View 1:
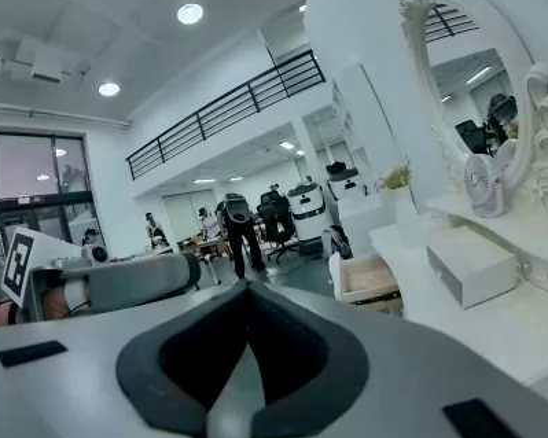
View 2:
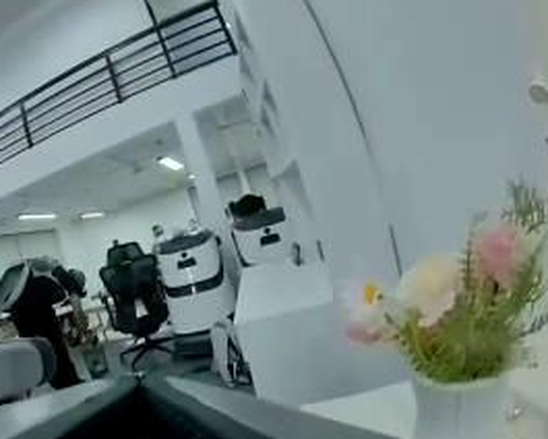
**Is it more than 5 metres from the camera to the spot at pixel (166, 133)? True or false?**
false

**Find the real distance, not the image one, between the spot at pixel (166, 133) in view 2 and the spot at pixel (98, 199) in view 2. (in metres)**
1.86

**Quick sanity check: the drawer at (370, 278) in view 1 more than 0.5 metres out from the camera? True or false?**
true

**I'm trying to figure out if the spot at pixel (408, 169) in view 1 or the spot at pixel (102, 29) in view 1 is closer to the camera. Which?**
spot at pixel (408, 169) in view 1

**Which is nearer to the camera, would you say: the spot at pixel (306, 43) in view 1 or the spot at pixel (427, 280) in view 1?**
spot at pixel (427, 280) in view 1

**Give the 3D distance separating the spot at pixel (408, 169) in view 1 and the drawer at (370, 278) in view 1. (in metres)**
0.51

